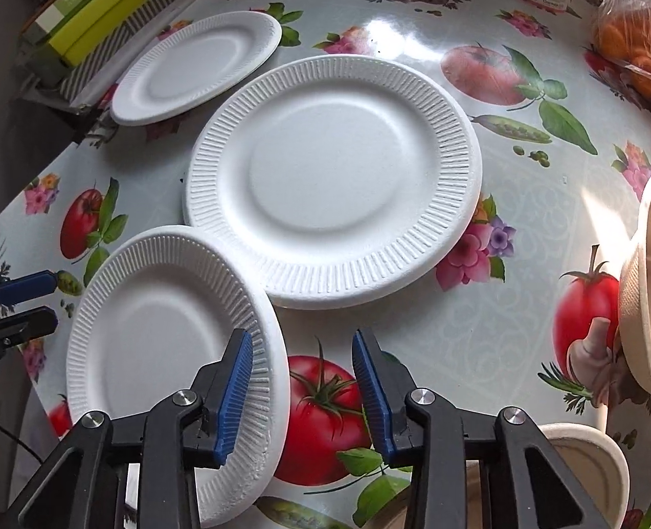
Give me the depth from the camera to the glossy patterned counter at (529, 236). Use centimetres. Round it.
14 centimetres
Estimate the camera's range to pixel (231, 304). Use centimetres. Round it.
15 centimetres
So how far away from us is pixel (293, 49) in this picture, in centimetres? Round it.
22 centimetres
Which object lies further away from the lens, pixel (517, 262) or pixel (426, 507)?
Pixel (517, 262)
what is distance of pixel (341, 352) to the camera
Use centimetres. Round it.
15 centimetres
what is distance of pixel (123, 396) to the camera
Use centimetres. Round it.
16 centimetres
